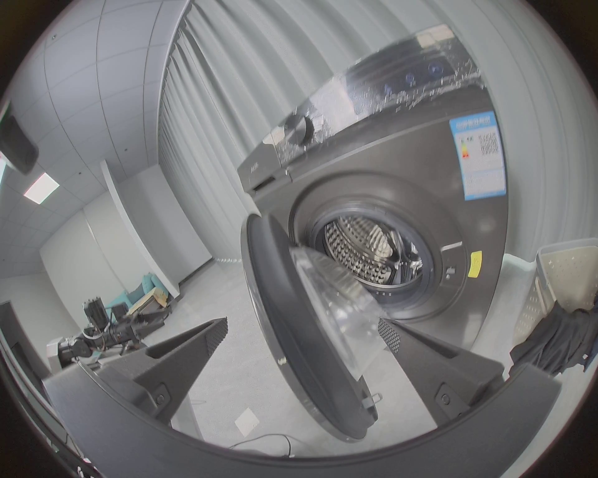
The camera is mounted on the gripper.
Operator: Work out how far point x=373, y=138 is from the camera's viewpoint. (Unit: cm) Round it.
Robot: 21 centimeters, roughly.
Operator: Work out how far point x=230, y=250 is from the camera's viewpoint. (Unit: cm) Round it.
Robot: 252 centimeters, roughly.
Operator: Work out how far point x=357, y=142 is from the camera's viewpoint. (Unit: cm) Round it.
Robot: 22 centimeters, roughly.
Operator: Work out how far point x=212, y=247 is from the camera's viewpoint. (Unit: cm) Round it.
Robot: 315 centimeters, roughly.
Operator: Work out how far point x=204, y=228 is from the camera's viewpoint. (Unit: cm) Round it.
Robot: 287 centimeters, roughly.
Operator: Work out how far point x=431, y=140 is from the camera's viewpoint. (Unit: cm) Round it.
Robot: 16 centimeters, roughly.
